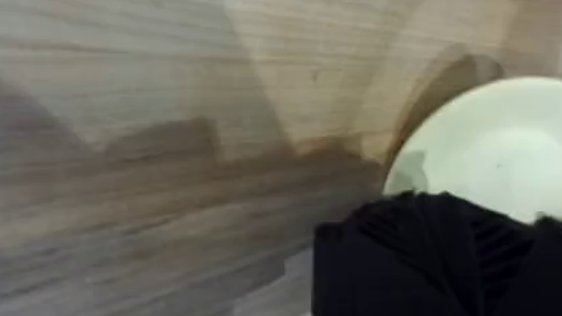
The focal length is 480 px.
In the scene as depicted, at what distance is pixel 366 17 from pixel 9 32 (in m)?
0.107

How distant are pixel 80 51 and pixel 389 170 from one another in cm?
13.6

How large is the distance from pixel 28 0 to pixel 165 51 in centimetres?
3.2

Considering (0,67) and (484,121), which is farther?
(484,121)

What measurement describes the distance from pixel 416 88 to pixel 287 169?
0.068 m

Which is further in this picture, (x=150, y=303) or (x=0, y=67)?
(x=150, y=303)

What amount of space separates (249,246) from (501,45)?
0.498 ft

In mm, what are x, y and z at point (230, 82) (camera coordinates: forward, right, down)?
(141, -14, -22)

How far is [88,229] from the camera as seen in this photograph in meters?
0.129

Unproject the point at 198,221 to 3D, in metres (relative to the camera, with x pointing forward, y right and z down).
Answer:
(0.149, -0.025, 0.019)

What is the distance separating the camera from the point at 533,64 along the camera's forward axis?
0.247 m

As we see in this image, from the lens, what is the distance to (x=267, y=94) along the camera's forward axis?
15.0cm

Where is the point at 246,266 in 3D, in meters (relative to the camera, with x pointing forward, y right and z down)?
(0.167, -0.012, 0.037)

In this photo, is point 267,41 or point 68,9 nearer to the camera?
point 68,9

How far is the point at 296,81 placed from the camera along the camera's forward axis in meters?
0.155

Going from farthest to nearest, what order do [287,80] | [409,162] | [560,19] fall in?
[560,19]
[409,162]
[287,80]

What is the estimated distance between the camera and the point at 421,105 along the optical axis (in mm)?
201

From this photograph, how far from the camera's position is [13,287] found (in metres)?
0.122

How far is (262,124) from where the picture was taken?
6.01 inches

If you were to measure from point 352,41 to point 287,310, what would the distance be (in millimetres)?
104

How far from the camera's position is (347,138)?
178 mm

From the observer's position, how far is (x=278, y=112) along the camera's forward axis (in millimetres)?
155

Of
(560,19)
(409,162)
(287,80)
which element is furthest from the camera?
(560,19)
